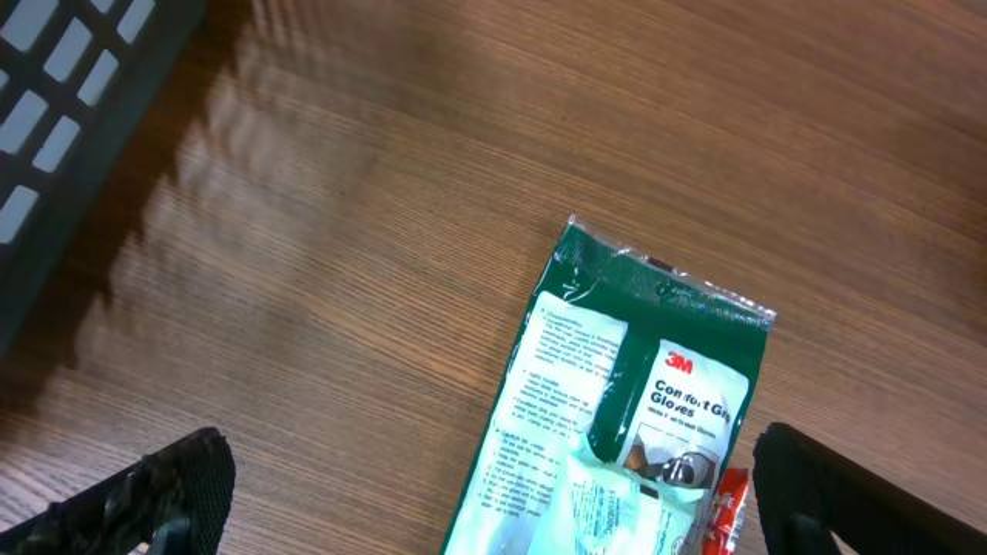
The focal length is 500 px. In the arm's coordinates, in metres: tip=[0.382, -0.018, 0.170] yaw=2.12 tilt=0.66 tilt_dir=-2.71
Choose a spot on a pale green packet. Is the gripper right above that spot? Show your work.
Pale green packet: at (619, 514)
Going straight down, the gripper lands at: (460, 405)
Error right in the picture ≈ 0.071 m
Error up in the picture ≈ -0.046 m
Picture right, in the arm's axes = (cos(yaw), sin(yaw)) = (cos(2.12), sin(2.12)) = (-0.522, 0.853)
Picture up, in the arm's axes = (-sin(yaw), cos(yaw)) = (-0.853, -0.522)
Move = error right × picture right + error up × picture up = 0.071 × (-0.522, 0.853) + (-0.046) × (-0.853, -0.522) = (0.002, 0.085) m
Target = tip + move = (0.382, -0.018) + (0.002, 0.085) = (0.384, 0.067) m
Distance to move = √(0.002² + 0.085²) = 0.085 m
Lined up (within 0.02 m)? 0.085 ≥ 0.02, so no
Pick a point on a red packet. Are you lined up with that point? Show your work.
Red packet: at (728, 517)
Going straight down, the gripper lands at: (460, 405)
Error right in the picture ≈ 0.135 m
Error up in the picture ≈ -0.053 m
Picture right, in the arm's axes = (cos(yaw), sin(yaw)) = (cos(2.12), sin(2.12)) = (-0.522, 0.853)
Picture up, in the arm's axes = (-sin(yaw), cos(yaw)) = (-0.853, -0.522)
Move = error right × picture right + error up × picture up = 0.135 × (-0.522, 0.853) + (-0.053) × (-0.853, -0.522) = (-0.025, 0.143) m
Target = tip + move = (0.382, -0.018) + (-0.025, 0.143) = (0.357, 0.125) m
Distance to move = √((-0.025)² + 0.143²) = 0.145 m
Lined up (within 0.02 m)? 0.145 ≥ 0.02, so no
